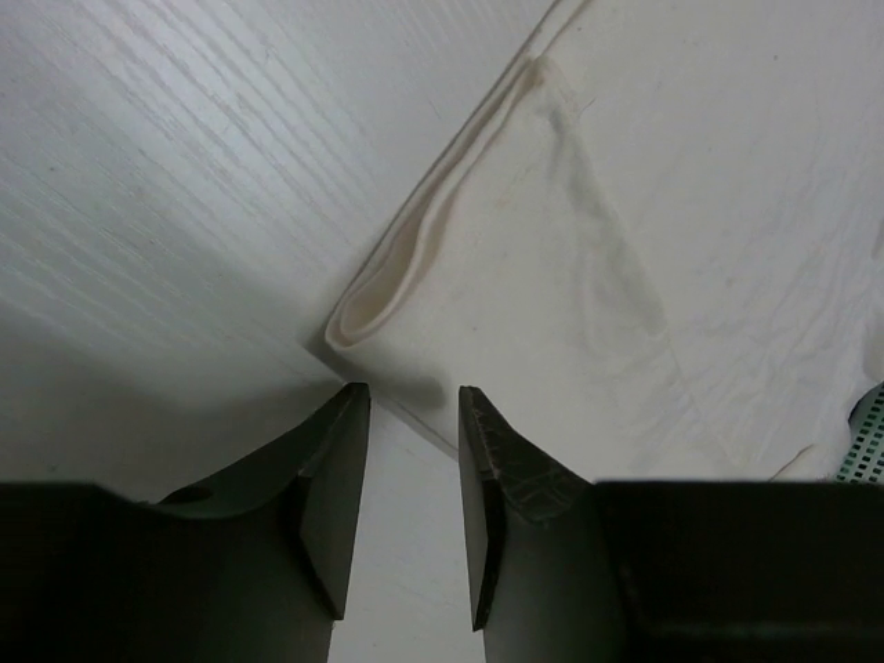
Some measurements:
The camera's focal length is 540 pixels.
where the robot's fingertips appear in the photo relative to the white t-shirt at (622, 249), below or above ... below
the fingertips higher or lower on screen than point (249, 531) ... higher
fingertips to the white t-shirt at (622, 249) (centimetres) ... 12.2
